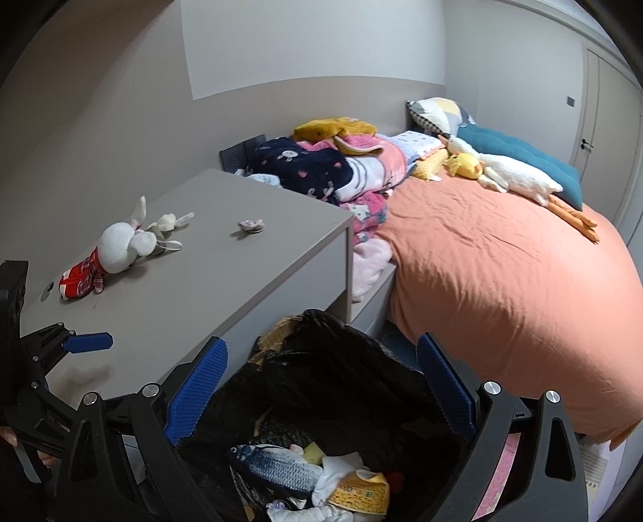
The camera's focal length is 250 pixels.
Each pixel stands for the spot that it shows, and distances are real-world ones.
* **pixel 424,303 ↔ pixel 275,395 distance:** 21.7 inches.
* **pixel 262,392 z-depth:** 14.5 inches.
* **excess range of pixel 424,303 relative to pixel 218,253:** 15.6 inches.
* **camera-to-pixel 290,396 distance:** 15.2 inches.
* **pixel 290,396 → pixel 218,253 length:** 10.4 inches.
